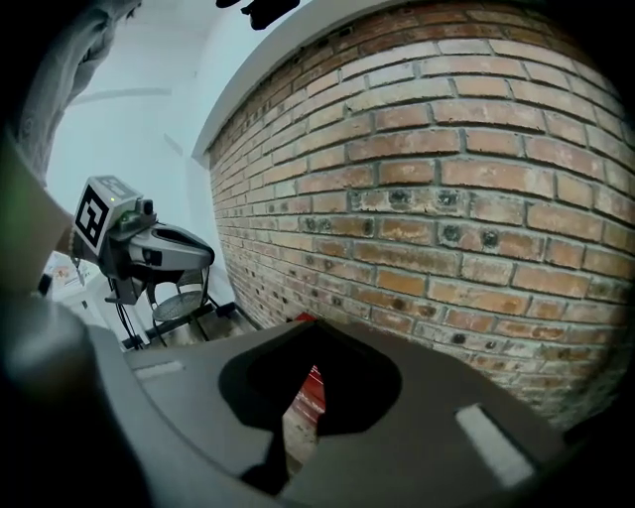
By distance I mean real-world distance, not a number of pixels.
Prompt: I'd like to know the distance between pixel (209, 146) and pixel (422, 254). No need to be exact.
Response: 1492 mm

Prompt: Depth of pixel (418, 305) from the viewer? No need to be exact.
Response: 299 mm

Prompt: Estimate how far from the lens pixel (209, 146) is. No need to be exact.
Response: 890 mm

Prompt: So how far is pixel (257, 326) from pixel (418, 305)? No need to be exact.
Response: 1164 mm

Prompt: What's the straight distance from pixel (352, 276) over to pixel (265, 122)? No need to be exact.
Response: 640 mm

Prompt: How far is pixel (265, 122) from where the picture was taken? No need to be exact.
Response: 458 mm

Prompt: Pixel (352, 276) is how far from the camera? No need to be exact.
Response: 395 mm

